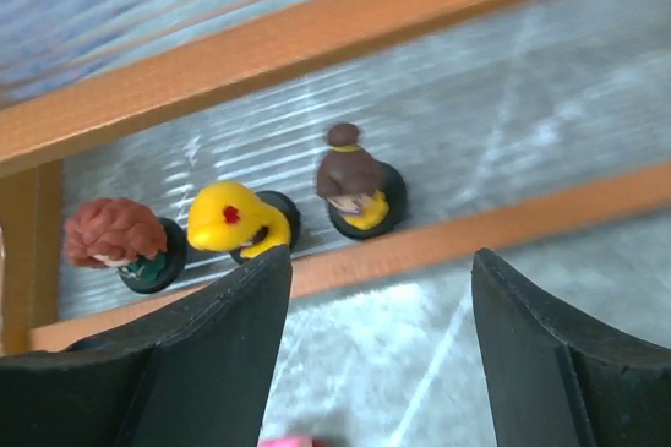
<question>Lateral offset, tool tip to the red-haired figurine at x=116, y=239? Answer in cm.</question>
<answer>left: 13.5 cm</answer>
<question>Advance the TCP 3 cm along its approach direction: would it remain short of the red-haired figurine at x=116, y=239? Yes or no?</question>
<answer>yes</answer>
